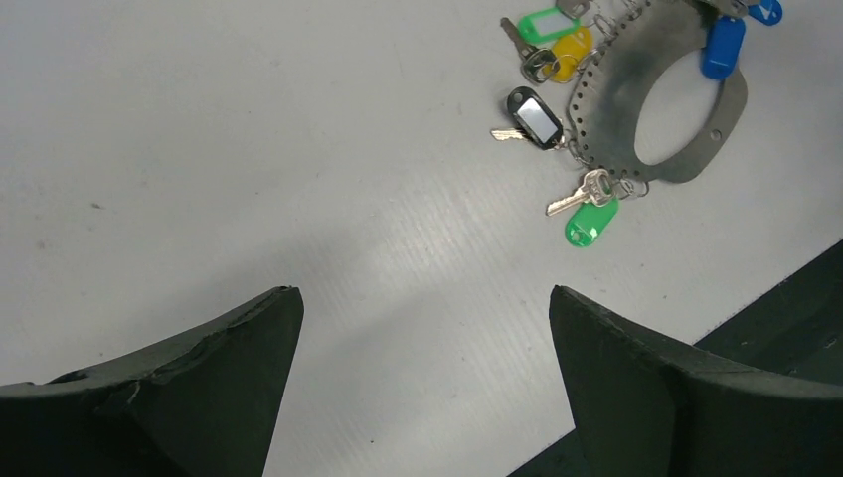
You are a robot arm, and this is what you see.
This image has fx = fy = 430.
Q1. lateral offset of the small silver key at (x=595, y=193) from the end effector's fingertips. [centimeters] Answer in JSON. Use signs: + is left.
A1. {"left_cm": -12.1}

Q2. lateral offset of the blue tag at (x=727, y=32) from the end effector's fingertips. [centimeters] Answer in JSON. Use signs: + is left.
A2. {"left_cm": -22.2}

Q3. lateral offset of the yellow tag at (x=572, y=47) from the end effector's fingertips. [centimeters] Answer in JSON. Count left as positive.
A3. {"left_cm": -10.4}

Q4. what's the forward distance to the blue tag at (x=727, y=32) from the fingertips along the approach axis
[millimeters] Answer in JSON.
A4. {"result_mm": 241}

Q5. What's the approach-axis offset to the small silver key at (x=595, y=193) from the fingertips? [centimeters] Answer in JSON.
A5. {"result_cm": 14.3}

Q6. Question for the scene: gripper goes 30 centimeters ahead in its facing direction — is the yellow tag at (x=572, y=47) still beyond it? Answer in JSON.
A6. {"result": false}

